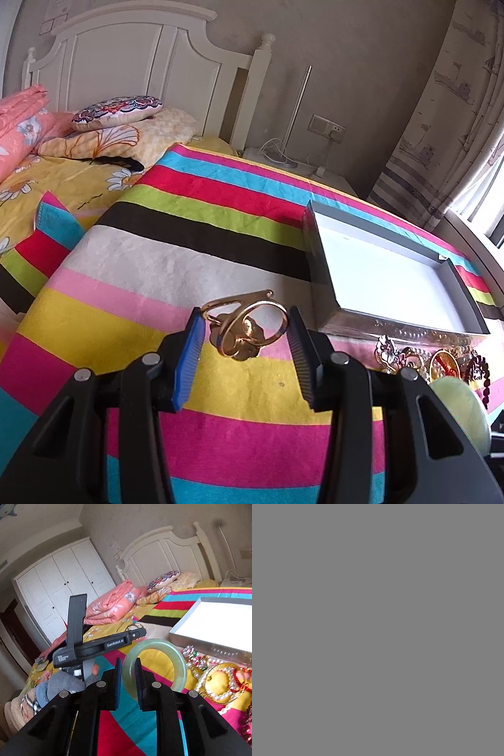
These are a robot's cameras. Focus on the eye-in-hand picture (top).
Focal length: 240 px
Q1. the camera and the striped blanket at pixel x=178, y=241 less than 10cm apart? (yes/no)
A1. No.

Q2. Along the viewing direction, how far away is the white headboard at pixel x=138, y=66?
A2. 0.768m.

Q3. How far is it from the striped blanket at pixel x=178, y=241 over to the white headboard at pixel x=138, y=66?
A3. 1.124m.

